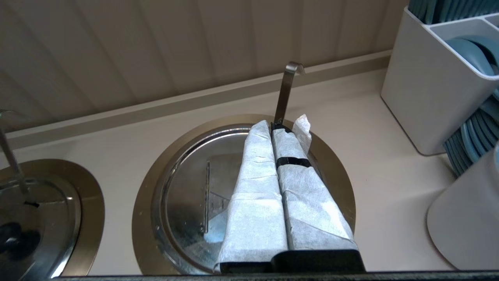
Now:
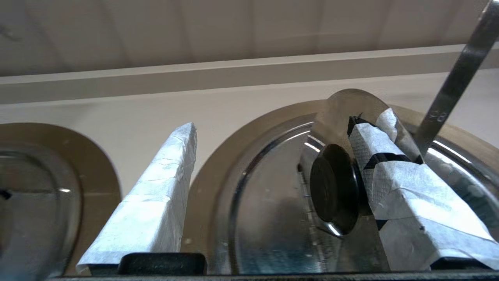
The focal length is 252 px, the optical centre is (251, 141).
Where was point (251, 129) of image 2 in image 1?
[175, 145]
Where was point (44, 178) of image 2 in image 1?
[56, 192]
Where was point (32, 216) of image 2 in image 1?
[54, 213]
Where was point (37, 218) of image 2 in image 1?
[57, 214]
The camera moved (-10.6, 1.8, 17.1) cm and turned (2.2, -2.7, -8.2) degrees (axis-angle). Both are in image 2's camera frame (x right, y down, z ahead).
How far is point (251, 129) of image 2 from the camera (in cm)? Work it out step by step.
In image 1: (175, 145)
Lens distortion: small
With the camera's turn undone = (175, 145) rotated by (-2.2, 2.7, 8.2) degrees = (187, 145)
Shift in x = 187 - 251 = -64 px
Pixels from centre = 187 - 251 = -64 px
Depth = (focal length * move right - pixels from centre * move ahead) / shift = (252 * (-10.6) - (-64) * 17.1) / (-64) = (-2671.2 - (-1094.4)) / (-64) = -1576.8 / (-64) = 24.6 cm
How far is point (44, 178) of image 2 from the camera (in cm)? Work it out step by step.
In image 1: (56, 192)
Lens distortion: small
With the camera's turn undone = (56, 192) rotated by (-2.2, 2.7, 8.2) degrees = (67, 173)
Shift in x = 67 - 44 = 23 px
Pixels from centre = 67 - 251 = -184 px
Depth = (focal length * move right - pixels from centre * move ahead) / shift = (252 * (-10.6) - (-184) * 17.1) / 23 = (-2671.2 - (-3146.4)) / 23 = 475.2 / 23 = 20.7 cm
